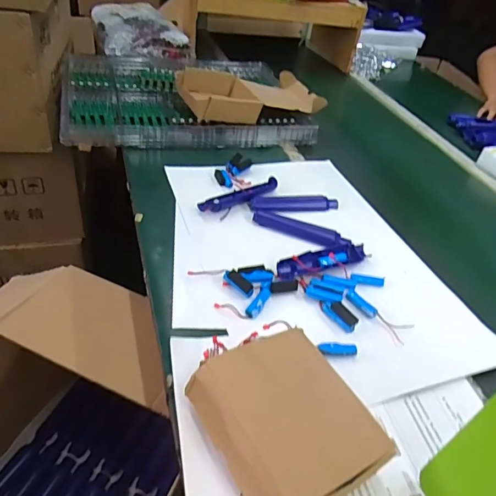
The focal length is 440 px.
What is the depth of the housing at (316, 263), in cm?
69.2
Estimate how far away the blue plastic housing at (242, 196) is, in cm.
81.0
